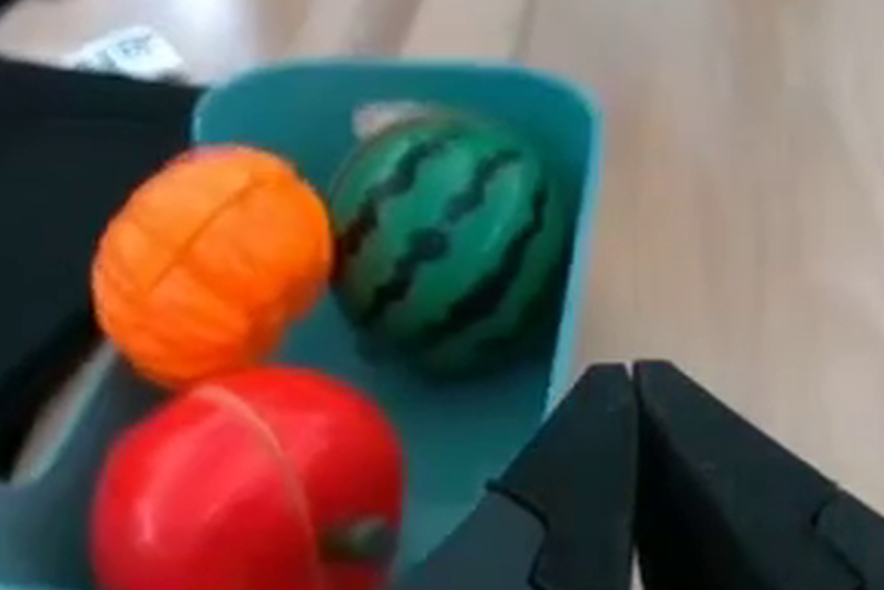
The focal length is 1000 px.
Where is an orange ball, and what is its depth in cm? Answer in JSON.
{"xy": [210, 259], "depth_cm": 19.6}
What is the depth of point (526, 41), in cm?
38.1
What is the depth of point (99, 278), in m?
0.204
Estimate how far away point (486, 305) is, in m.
0.227
